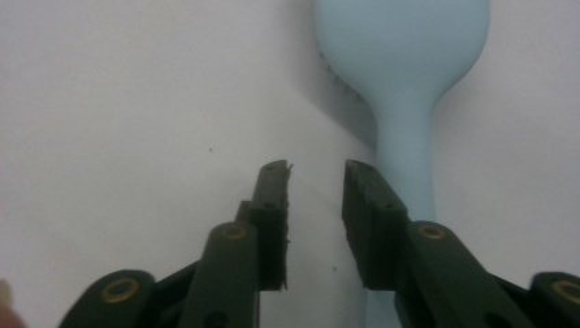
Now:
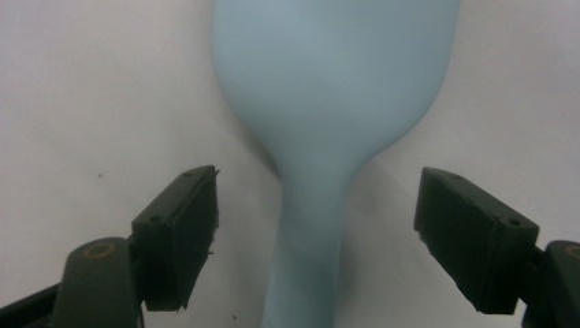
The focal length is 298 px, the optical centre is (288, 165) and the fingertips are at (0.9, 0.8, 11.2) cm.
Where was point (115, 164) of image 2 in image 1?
[223, 139]
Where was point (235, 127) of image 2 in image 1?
[321, 100]
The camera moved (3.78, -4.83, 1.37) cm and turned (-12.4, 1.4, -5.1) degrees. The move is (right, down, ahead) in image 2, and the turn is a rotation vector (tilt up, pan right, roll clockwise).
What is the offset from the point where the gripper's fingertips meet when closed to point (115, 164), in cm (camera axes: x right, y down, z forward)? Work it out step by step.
Same point in image 1: (223, 139)
Lens distortion: small
Without the rotation = (223, 139) rotated by (12.4, -1.4, 5.1) degrees = (218, 65)
Parallax in x = 218 - 115 = 103 px
Pixels from centre = 218 - 288 = -70 px
Depth = (focal length * move right - pixels from centre * move ahead) / parallax = (298 * 3.78 - (-70) * 1.37) / 103 = (1126.44 - (-95.9)) / 103 = 1222.34 / 103 = 11.9 cm
Right of the camera = (x - centre x) * depth / focal length = (115 - 288) * 11.9 / 298 = -6.9 cm
Down from the camera = (y - centre y) * depth / focal length = (164 - 165) * 11.9 / 298 = 0.0 cm
From the fingertips = (right, down, depth) - fingertips = (-6.9, 0.0, 11.9) - (0.9, 0.8, 11.2) = (-7.8, -0.8, 0.7) cm
Between the fingers? no
